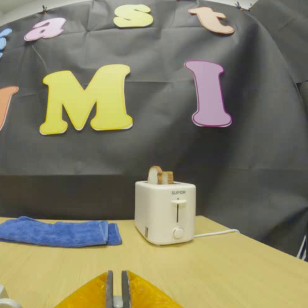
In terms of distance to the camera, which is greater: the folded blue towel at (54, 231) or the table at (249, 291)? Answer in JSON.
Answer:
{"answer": "folded blue towel"}
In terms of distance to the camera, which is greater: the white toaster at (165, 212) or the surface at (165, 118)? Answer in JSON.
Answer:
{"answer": "surface at (165, 118)"}
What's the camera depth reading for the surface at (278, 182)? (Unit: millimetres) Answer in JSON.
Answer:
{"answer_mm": 699}
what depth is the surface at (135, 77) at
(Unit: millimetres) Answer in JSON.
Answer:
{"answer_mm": 769}
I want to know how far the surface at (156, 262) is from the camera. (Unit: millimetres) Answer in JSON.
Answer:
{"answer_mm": 361}
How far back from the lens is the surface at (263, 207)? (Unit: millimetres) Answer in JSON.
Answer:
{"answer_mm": 704}
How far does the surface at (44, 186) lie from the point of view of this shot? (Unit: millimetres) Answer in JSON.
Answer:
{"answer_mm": 695}
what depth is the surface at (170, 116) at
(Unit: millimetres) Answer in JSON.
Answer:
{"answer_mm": 737}
